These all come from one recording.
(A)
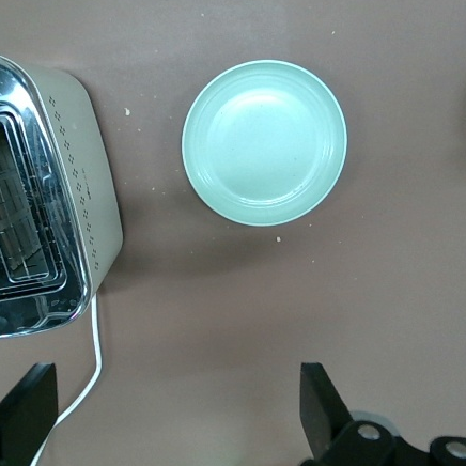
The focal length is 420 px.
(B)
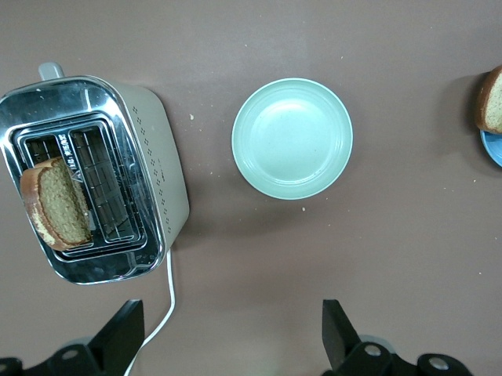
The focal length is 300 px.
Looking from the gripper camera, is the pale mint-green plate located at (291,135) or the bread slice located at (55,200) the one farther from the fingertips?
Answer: The pale mint-green plate.
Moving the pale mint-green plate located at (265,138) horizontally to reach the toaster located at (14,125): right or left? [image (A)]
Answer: Left.
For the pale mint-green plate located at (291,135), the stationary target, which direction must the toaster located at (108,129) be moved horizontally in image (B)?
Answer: Right.
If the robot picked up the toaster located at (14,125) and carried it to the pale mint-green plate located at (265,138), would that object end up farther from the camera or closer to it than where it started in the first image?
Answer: Farther.
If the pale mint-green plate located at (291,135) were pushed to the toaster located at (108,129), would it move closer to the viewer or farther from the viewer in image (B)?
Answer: Closer.
